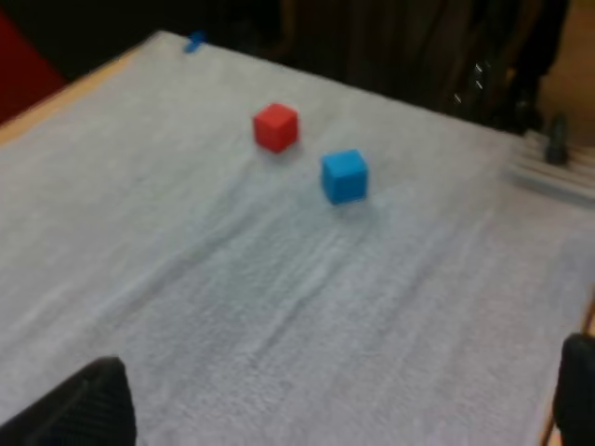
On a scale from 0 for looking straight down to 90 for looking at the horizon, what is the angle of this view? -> about 44 degrees
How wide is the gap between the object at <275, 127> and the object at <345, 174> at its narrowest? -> about 71 mm
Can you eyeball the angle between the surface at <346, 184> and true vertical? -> about 12 degrees
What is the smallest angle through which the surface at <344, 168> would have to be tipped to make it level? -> about 7 degrees
